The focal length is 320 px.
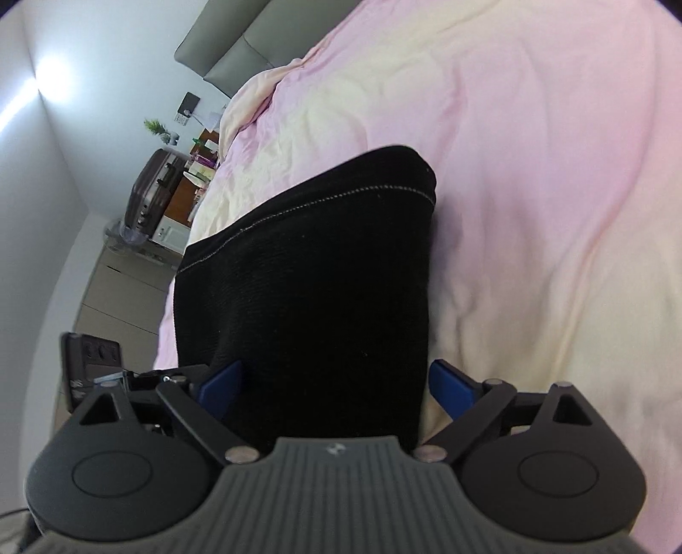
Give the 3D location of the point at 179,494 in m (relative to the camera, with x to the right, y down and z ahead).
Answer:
(-0.028, 0.037, 0.042)

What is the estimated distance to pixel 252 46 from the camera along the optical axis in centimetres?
93.7

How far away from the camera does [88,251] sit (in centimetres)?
241.2

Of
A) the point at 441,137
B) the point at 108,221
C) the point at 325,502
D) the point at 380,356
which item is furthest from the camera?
the point at 108,221

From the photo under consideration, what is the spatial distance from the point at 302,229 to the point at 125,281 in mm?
3151

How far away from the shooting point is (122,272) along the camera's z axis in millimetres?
2583

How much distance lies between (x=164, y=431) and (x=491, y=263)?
0.18 m

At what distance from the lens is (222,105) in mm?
1410

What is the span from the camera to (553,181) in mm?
153

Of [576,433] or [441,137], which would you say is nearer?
[576,433]

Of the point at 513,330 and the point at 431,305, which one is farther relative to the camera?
the point at 431,305

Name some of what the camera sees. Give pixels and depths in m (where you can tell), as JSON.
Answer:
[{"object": "cluttered bedside stand", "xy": [200, 165], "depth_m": 1.482}, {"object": "suitcase", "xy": [148, 192], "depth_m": 1.603}, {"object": "pants", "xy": [306, 272]}, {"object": "grey headboard", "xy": [226, 51], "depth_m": 1.000}]

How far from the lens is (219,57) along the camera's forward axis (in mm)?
1030

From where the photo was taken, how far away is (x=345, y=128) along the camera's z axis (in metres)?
0.39

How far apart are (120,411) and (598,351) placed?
6.87 inches

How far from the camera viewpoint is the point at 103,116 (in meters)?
1.45

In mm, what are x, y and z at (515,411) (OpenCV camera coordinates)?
(50, 36, 75)

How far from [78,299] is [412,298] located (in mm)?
3288
